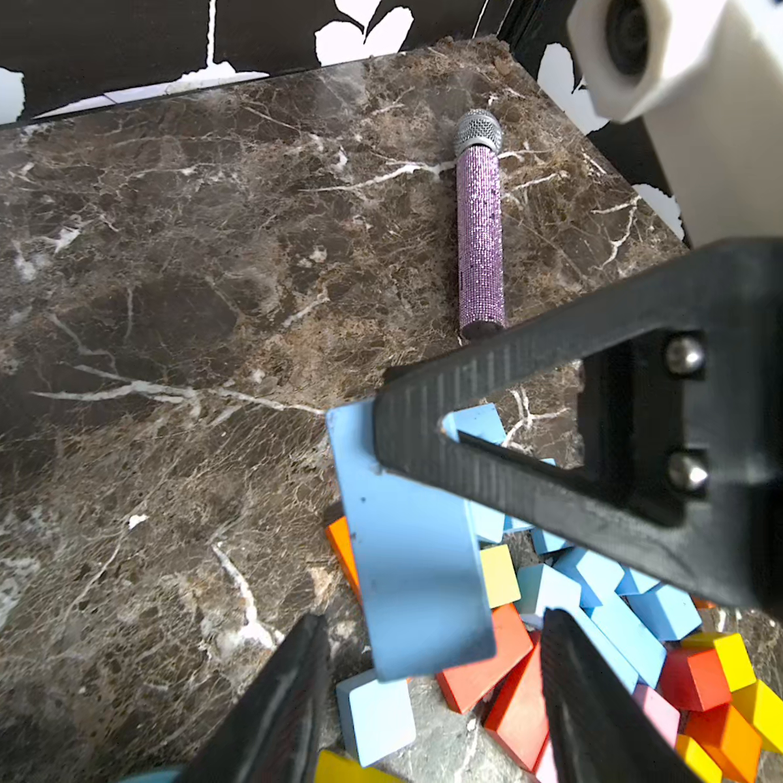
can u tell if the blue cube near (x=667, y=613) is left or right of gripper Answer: right
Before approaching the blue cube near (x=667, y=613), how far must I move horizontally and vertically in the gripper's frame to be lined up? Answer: 0.165 m right and 0.183 m down
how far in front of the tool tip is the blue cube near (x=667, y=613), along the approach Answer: 0.139 m
